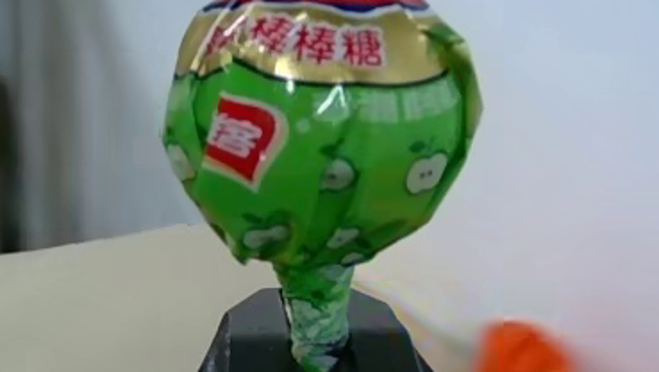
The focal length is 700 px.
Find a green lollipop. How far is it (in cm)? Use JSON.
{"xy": [324, 101], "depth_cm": 6.2}
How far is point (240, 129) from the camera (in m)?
0.065
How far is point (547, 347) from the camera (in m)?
0.523
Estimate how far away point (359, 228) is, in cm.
6.7
